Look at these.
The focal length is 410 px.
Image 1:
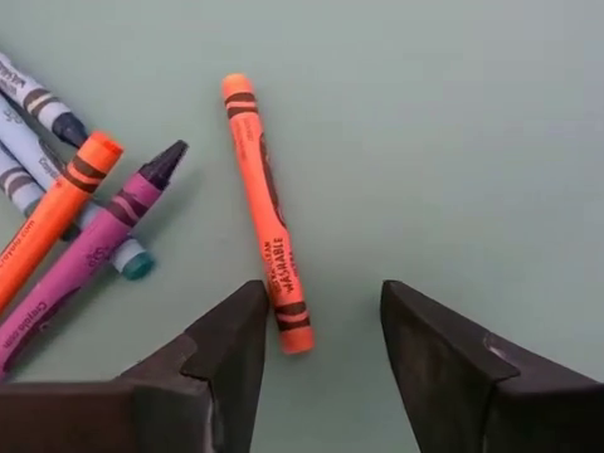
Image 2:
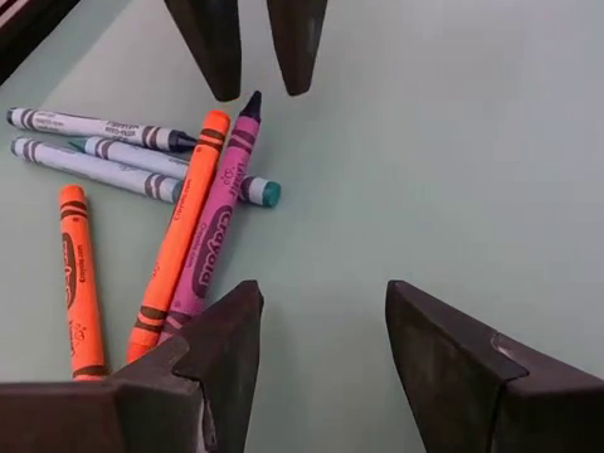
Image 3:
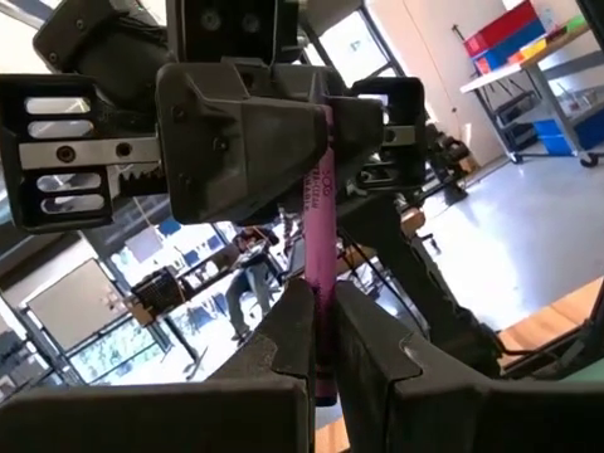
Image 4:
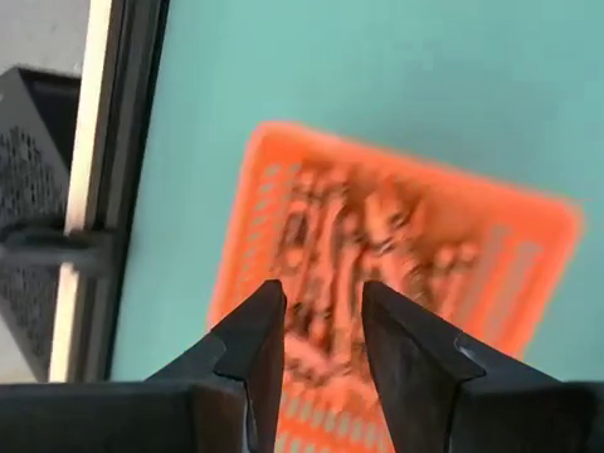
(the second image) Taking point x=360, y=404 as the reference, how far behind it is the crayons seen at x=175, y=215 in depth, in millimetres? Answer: Around 20 mm.
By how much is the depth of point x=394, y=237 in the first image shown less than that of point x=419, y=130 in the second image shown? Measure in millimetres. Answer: 31 mm.
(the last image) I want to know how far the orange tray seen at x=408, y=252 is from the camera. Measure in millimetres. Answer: Around 187 mm.
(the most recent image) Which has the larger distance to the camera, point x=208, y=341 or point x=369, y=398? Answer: Point x=369, y=398.
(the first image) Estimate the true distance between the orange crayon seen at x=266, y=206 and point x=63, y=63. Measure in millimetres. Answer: Around 80 mm.
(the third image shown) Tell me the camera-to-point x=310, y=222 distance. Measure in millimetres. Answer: Around 105 mm.
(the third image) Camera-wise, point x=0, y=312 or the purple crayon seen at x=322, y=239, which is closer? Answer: The purple crayon seen at x=322, y=239.
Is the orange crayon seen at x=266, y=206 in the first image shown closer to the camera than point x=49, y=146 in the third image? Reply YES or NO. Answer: YES.
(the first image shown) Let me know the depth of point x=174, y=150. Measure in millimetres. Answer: Around 103 mm.
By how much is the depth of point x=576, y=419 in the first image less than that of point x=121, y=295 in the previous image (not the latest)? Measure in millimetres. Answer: 3881 mm.
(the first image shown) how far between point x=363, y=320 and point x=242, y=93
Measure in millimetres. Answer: Around 73 mm.
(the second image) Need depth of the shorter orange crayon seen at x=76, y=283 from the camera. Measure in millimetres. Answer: Around 124 mm.
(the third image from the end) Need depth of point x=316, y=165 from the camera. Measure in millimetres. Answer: Around 148 mm.
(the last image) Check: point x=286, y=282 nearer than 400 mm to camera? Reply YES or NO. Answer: YES.
